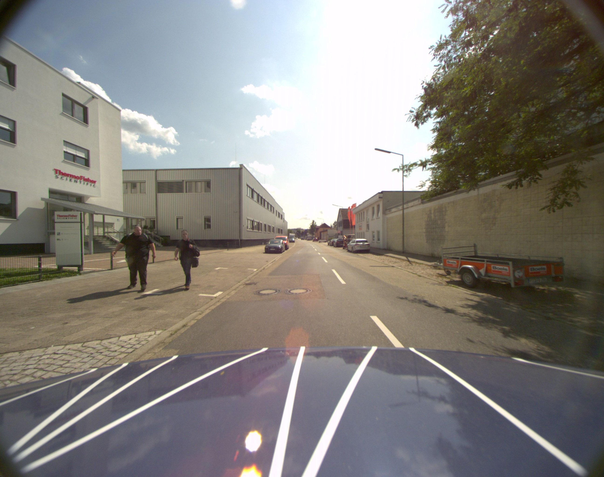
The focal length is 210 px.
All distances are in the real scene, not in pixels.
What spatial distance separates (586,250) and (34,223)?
27763mm

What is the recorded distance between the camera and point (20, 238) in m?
13.6

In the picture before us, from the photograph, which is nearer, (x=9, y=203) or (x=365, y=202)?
(x=9, y=203)

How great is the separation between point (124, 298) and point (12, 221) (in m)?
15.4

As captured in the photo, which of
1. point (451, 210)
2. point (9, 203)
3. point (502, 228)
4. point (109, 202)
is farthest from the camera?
point (109, 202)

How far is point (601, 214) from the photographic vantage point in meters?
6.03

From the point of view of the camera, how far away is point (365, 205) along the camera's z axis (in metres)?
28.9

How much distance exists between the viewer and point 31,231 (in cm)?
1411

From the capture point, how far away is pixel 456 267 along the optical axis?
726cm

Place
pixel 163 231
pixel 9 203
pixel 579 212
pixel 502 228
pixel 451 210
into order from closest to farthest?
pixel 579 212, pixel 502 228, pixel 451 210, pixel 9 203, pixel 163 231

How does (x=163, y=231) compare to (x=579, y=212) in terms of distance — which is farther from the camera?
(x=163, y=231)

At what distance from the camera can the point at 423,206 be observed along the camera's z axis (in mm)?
15426

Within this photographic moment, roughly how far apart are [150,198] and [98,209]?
38.5 ft

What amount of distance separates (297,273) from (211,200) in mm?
22520

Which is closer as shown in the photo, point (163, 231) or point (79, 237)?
point (79, 237)

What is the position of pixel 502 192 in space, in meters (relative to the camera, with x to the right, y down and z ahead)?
(8.55, -2.09, 9.10)

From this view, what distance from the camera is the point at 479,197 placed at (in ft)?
33.9

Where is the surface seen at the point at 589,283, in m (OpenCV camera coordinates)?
(8.48, 1.25, 6.29)

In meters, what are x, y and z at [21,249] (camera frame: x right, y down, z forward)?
(-18.12, 0.57, 13.63)

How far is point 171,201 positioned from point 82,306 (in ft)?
87.7

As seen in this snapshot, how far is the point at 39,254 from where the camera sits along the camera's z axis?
1452 centimetres

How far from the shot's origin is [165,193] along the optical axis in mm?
28013

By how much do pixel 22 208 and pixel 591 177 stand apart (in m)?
27.6
